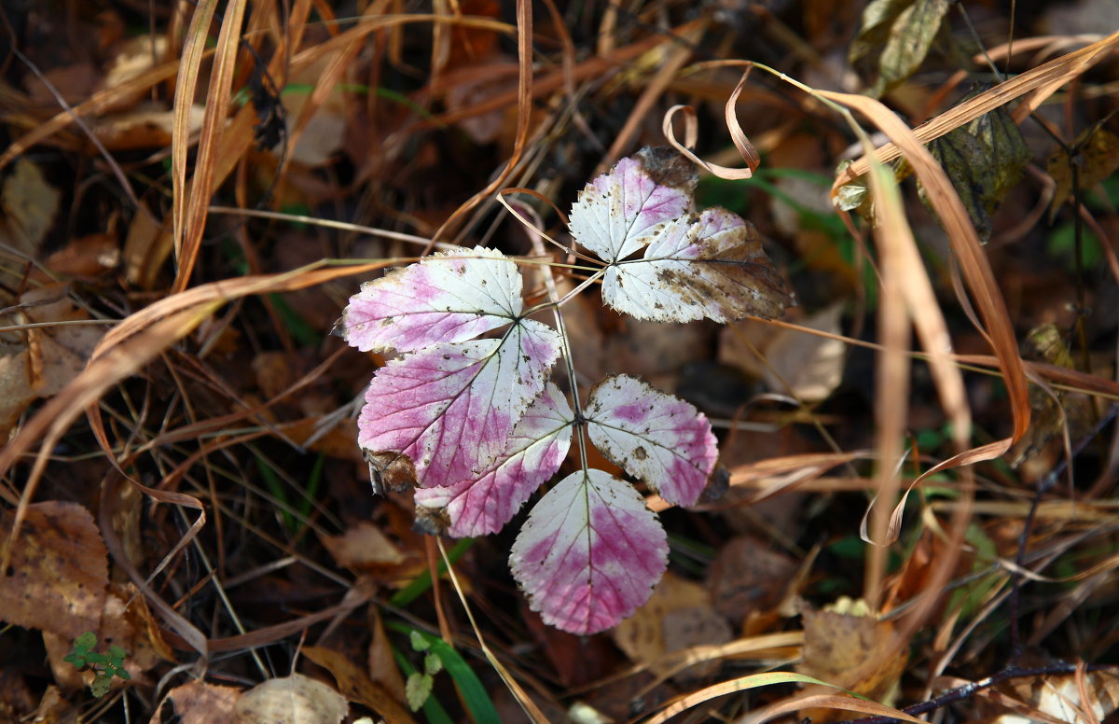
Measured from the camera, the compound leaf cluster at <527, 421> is 26.6 cm away.
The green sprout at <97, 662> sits 29.4 cm from the camera.
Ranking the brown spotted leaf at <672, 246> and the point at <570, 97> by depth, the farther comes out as the point at <570, 97>.
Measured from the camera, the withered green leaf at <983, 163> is 28.7 cm away.
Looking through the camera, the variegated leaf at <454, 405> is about 25.7 cm away.
